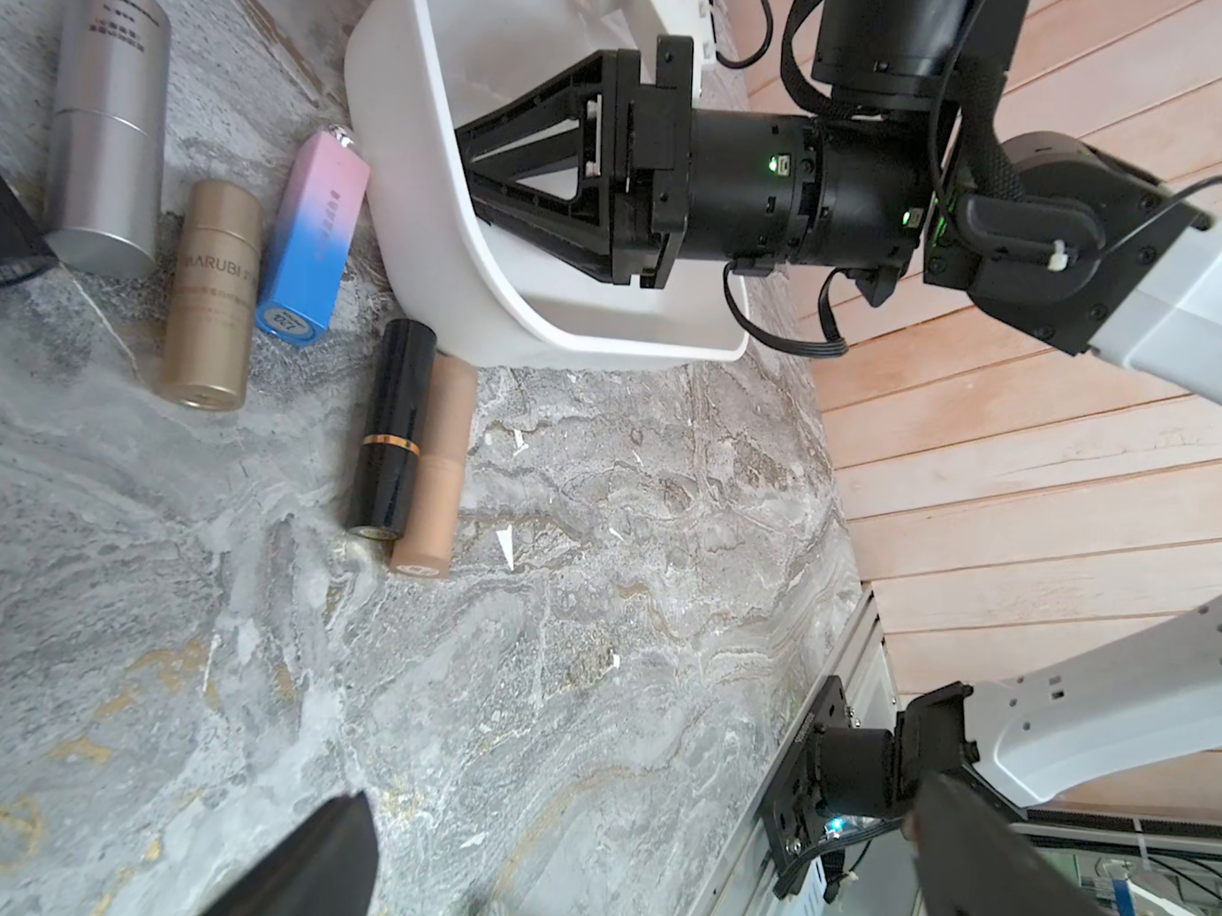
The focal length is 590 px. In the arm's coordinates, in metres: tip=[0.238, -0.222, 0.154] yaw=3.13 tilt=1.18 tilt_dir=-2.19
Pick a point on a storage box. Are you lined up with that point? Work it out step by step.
Storage box: pixel (451, 238)
Spot straight below the gripper: (252, 779)
Error right in the picture ≈ 0.003 m
Error up in the picture ≈ 0.157 m
Picture right, in the arm's axes = (cos(yaw), sin(yaw)) = (cos(3.13), sin(3.13)) = (-1.000, 0.012)
Picture up, in the arm's axes = (-sin(yaw), cos(yaw)) = (-0.012, -1.000)
Move = error right × picture right + error up × picture up = 0.003 × (-1.000, 0.012) + 0.157 × (-0.012, -1.000) = (-0.005, -0.157) m
Goal = tip + move = (0.238, -0.222) + (-0.005, -0.157) = (0.233, -0.379) m
Length of the move = √((-0.005)² + (-0.157)²) = 0.157 m
Lined up (within 0.02 m)? 0.157 ≥ 0.02, so no
